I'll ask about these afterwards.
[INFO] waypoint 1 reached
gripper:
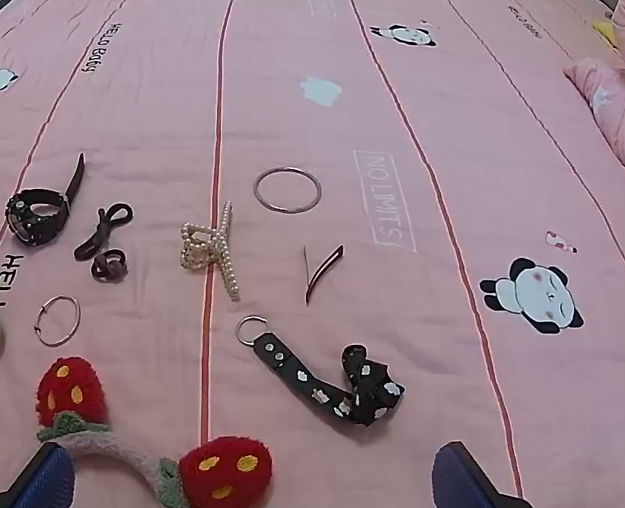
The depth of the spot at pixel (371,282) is 0.44 m.
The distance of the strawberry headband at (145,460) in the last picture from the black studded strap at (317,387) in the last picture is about 0.14 m.
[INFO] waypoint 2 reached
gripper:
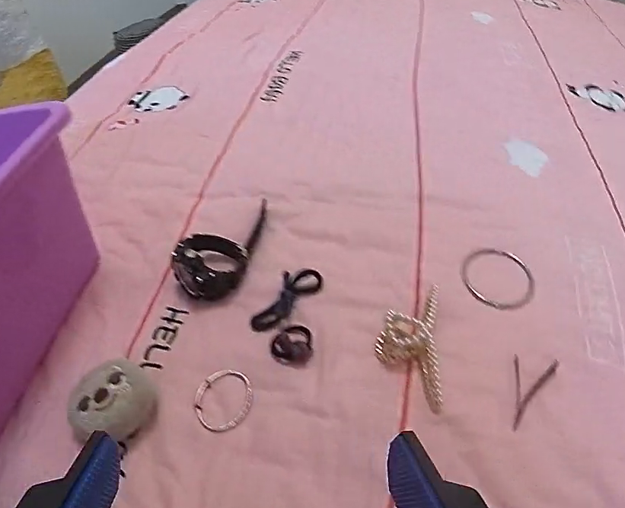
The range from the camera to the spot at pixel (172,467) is 0.32 m.
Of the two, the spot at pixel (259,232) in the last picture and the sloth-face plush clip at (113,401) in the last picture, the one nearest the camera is the sloth-face plush clip at (113,401) in the last picture.
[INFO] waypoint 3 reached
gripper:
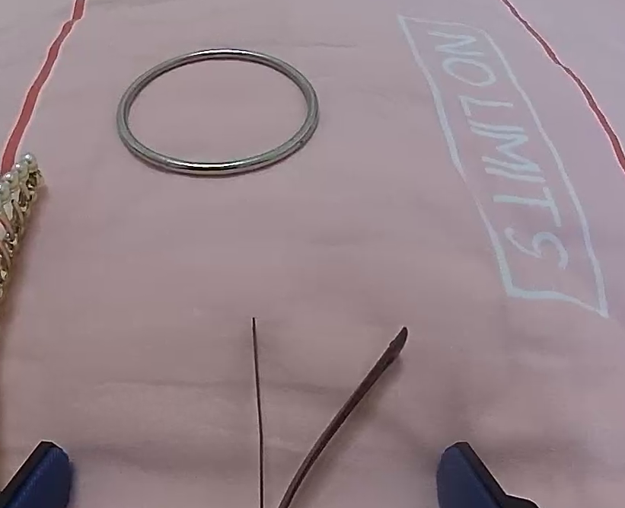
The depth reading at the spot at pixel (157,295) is 0.12 m.
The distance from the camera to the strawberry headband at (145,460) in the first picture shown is 0.28 m.
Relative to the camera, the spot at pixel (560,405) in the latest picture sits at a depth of 0.11 m.
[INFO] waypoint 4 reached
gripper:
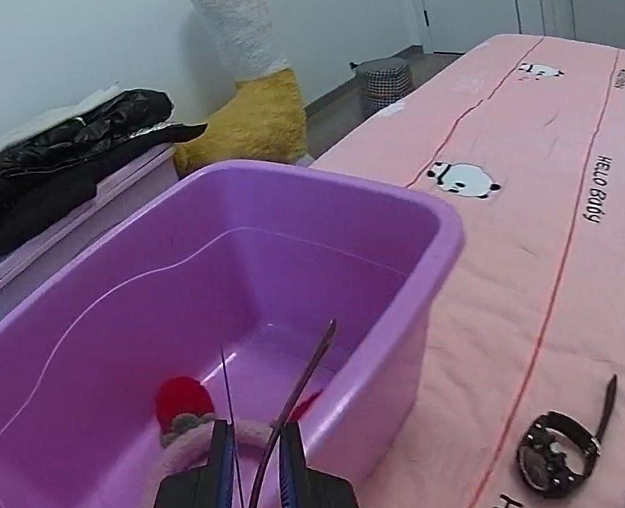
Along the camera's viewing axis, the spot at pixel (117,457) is 0.38 m out.
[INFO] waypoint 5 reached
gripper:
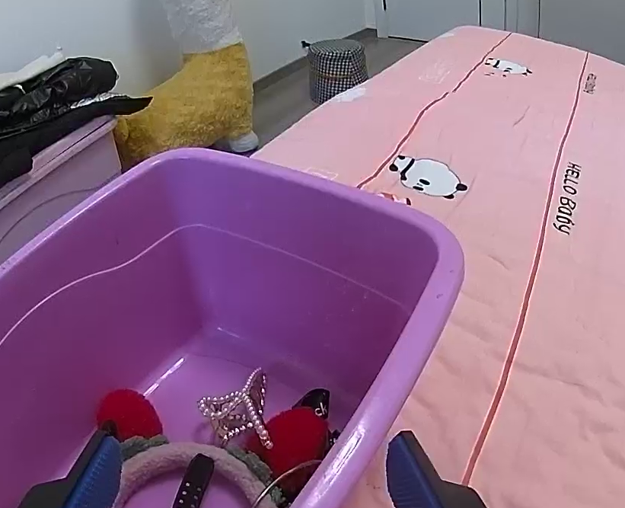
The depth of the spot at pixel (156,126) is 1.37 m.
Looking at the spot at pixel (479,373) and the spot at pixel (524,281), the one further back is the spot at pixel (524,281).
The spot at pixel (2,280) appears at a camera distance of 0.26 m.
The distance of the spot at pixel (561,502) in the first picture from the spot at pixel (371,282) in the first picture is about 0.26 m.
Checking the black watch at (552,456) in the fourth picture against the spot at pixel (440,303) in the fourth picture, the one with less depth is the black watch at (552,456) in the fourth picture.
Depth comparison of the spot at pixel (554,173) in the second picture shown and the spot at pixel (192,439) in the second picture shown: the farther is the spot at pixel (554,173) in the second picture shown.
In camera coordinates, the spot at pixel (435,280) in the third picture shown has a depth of 0.13 m.
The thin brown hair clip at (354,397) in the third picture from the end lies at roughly 0.11 m from the camera.
